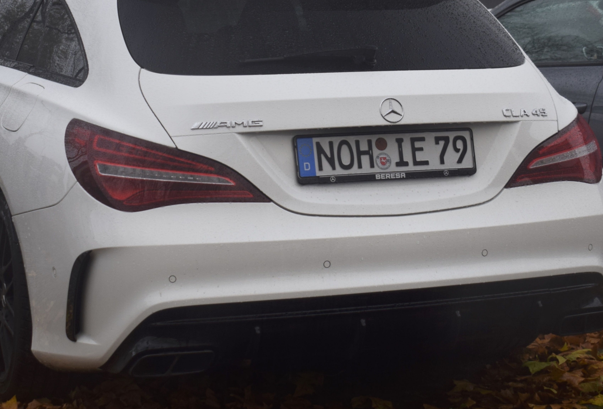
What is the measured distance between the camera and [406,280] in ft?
11.1

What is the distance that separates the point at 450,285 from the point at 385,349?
0.27 metres

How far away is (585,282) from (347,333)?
0.87 meters

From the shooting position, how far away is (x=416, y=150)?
11.5 feet

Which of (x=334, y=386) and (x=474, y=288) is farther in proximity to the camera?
(x=334, y=386)

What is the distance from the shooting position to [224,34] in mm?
3518

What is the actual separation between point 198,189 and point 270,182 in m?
0.22

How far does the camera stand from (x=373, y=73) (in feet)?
11.6

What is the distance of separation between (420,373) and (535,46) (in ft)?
8.56

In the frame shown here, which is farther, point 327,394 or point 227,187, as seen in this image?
point 327,394

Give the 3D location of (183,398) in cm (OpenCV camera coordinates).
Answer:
(-41, 68, 403)

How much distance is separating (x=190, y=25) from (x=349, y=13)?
1.77ft

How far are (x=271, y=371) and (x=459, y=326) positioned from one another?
0.94 metres

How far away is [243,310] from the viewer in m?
3.29

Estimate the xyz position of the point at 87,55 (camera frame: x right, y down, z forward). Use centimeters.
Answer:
(-69, -48, 361)

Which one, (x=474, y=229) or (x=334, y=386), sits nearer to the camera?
(x=474, y=229)

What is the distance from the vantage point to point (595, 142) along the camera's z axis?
12.7 feet

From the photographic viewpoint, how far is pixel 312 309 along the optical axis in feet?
10.9

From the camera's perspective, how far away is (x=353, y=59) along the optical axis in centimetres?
358

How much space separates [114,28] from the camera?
3.54m

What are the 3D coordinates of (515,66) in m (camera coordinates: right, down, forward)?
(0.71, -0.46, 3.82)
